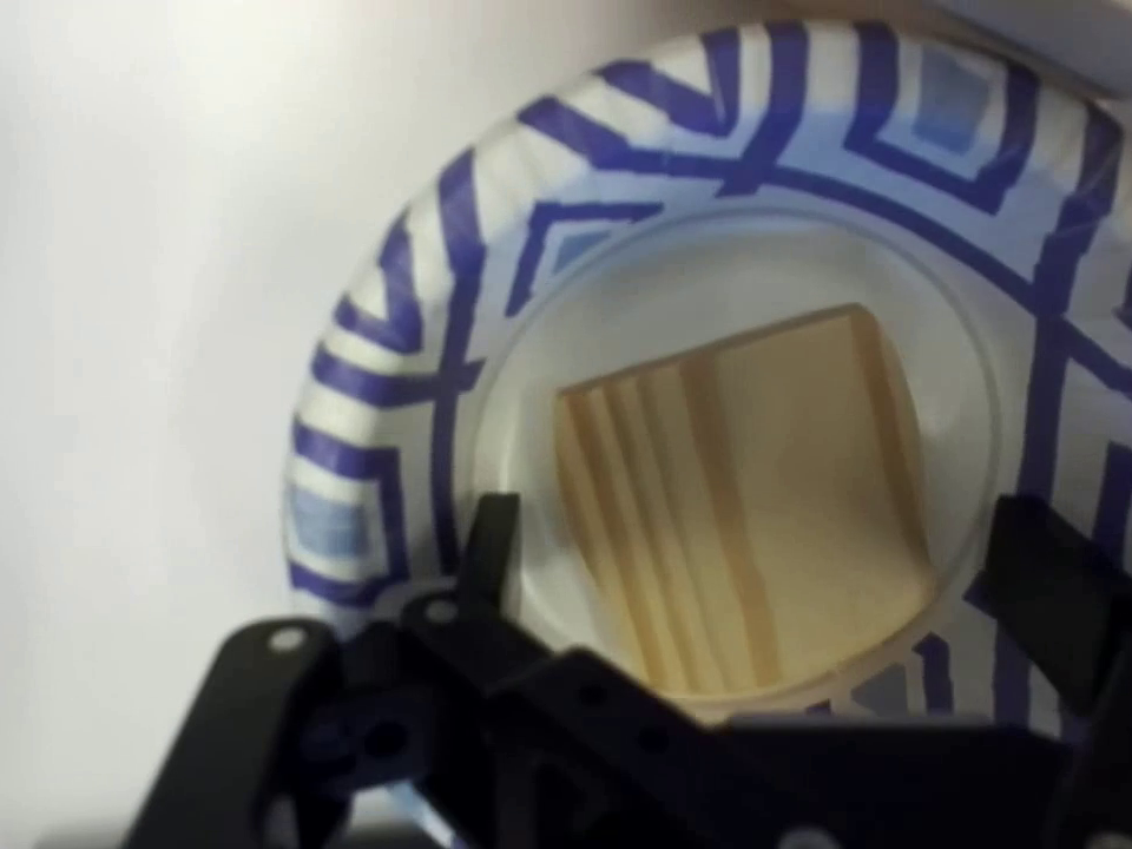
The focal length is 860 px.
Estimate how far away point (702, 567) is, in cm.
15.7
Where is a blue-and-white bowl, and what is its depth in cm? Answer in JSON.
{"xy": [1124, 400], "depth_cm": 12.9}
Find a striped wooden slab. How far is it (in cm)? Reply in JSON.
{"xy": [747, 494], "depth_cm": 15.4}
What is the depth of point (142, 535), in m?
0.157
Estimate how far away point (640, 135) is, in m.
0.105
